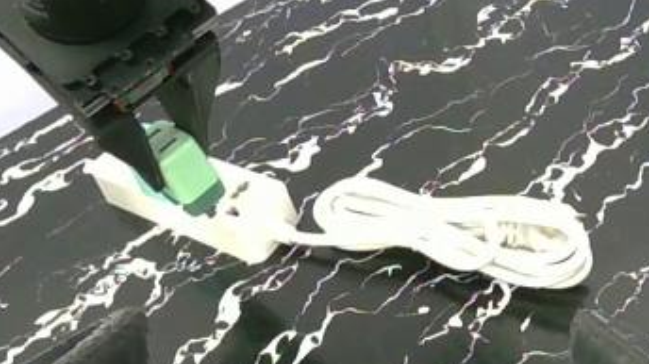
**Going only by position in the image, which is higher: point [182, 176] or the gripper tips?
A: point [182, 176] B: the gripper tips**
A: point [182, 176]

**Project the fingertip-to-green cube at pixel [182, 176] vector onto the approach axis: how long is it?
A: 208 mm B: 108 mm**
A: 208 mm

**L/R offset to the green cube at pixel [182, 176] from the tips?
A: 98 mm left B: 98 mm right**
A: 98 mm left

